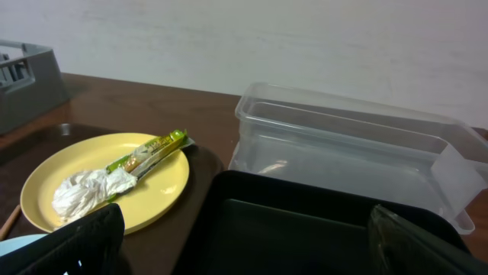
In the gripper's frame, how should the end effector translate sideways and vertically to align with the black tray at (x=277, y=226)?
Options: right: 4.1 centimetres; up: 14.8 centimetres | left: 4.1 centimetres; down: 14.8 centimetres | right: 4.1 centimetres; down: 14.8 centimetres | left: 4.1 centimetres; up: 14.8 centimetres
right: 4.1 centimetres; down: 14.8 centimetres

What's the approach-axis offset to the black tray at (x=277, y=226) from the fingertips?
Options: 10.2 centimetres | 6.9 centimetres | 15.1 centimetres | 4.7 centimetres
15.1 centimetres

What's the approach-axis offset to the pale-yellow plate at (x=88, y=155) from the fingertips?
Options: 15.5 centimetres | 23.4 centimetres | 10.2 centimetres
23.4 centimetres

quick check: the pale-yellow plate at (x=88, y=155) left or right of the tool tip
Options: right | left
left

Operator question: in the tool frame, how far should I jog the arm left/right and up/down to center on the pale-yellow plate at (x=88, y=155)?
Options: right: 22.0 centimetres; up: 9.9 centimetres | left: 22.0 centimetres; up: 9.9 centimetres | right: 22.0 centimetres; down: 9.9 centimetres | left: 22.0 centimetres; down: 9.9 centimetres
left: 22.0 centimetres; down: 9.9 centimetres

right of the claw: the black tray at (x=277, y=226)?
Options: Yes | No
Yes

